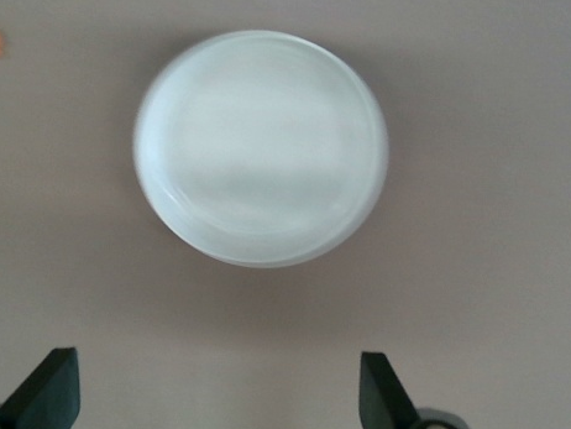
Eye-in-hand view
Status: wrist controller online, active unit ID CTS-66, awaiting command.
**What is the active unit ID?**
CTS-66

**How far into the scene is the surface at (x=384, y=121), counting from the camera in mm?**
400

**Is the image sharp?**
It looks somewhat soft, with slight blur around the edges of the round object.

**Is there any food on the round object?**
No, there is no food on it.

**What's the distance from my viewpoint to the point seen at (x=261, y=147) in mm?**
403

**What's the camera depth reading for the surface at (x=0, y=197) in mm?**
419

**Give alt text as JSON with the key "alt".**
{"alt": "A pale round dish-like object on a plain light surface, with two dark gripper fingers at the bottom edge"}

